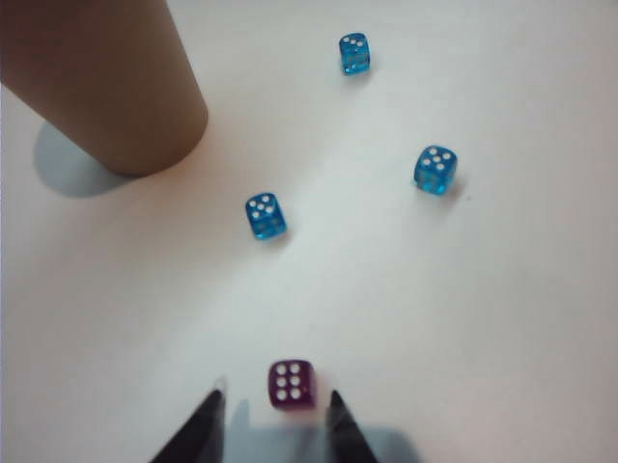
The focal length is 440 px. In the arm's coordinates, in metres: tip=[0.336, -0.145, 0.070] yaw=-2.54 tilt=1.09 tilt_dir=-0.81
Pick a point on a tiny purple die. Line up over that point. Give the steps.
Tiny purple die: at (291, 385)
Going straight down, the gripper lands at: (318, 433)
Gap right in the image ≈ -0.004 m
Gap up in the image ≈ 0.010 m
Image right, in the arm's axes = (cos(yaw), sin(yaw)) = (cos(-2.54), sin(-2.54)) = (-0.824, -0.566)
Image up, in the arm's axes = (-sin(yaw), cos(yaw)) = (0.566, -0.824)
Move = gap right × image right + gap up × image up = -0.004 × (-0.824, -0.566) + 0.010 × (0.566, -0.824) = (0.009, -0.006) m
Target = tip + move = (0.336, -0.145) + (0.009, -0.006) = (0.345, -0.151) m
Distance to move = √(0.009² + (-0.006)²) = 0.011 m
Lined up already (within 0.02 m)? 0.011 < 0.02, so yes
